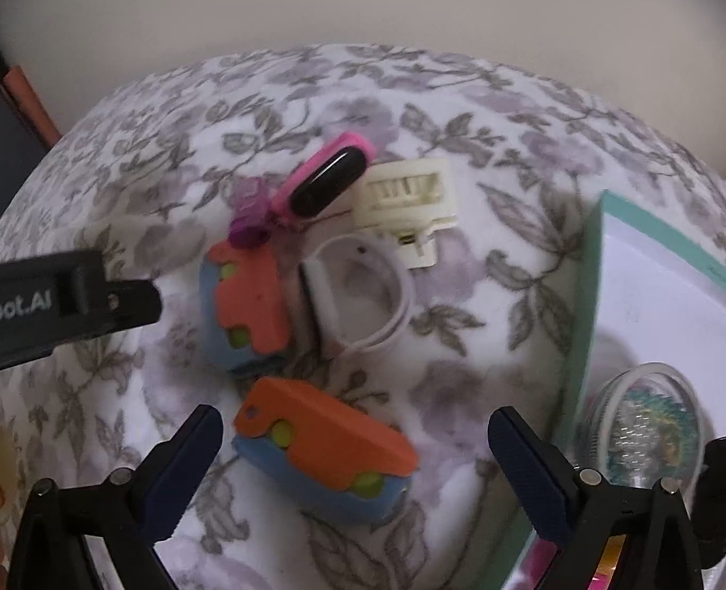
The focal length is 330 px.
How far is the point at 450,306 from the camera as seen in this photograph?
0.150 metres

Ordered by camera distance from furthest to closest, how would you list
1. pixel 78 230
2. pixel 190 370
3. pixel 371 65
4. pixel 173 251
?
1. pixel 371 65
2. pixel 78 230
3. pixel 173 251
4. pixel 190 370

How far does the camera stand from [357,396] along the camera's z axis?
136mm

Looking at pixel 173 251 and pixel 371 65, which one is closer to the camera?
pixel 173 251

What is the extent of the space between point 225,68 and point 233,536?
505 millimetres

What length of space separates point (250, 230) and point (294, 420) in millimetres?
85

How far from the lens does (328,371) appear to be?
5.61 inches

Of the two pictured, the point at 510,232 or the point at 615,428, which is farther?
the point at 510,232

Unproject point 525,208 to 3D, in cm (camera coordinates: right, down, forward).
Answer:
(9.7, -5.2, 17.3)

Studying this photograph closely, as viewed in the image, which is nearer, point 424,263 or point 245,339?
point 245,339

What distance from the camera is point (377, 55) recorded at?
29.2cm

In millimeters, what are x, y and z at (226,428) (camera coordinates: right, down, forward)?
(-63, 62, 133)

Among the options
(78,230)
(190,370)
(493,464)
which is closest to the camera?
(493,464)

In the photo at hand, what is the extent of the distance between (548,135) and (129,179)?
0.374 meters

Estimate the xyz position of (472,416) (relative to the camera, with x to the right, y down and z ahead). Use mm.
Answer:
(47, 51, 126)

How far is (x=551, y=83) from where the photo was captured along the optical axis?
24.8cm

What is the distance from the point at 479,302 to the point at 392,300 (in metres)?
0.042

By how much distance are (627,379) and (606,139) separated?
0.232 m

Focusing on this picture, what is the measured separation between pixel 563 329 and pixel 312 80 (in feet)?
1.009

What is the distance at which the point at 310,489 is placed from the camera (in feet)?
0.336

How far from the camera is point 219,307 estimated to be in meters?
0.139

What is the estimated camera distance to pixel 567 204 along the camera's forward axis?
172 millimetres

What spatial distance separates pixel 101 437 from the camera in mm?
133
